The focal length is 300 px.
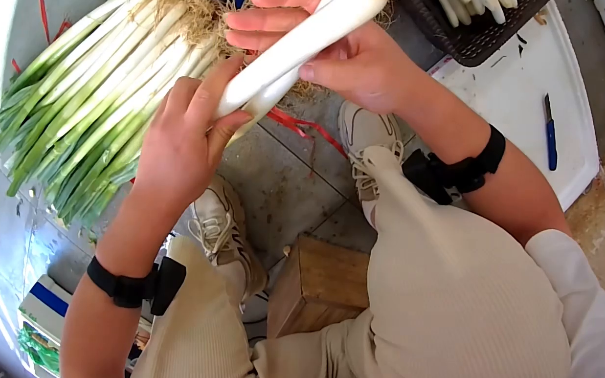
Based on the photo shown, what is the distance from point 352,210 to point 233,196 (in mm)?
250

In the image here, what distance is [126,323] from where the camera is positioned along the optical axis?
266mm

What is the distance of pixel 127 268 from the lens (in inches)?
10.07

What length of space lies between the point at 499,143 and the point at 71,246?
0.97 meters

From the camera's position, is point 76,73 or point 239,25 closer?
point 239,25

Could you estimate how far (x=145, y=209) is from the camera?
25.4 centimetres

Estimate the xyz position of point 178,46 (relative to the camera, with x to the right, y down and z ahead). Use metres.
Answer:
(-0.197, -0.224, 0.410)

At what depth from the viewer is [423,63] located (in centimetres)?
48.3

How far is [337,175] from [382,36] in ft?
1.33

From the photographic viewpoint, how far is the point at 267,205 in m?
0.63

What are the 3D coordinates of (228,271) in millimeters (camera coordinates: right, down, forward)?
(-127, 144, 499)

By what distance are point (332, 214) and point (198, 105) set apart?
17.52 inches

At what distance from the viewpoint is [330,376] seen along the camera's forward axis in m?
0.38

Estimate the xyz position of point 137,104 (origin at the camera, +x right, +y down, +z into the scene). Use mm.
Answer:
(-293, -148, 464)

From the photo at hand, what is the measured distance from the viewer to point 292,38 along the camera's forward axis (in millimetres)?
188

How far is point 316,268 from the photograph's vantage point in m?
0.58

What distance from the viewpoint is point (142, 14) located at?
1.173ft

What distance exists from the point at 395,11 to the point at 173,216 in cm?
46.9

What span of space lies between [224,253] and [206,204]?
104 mm
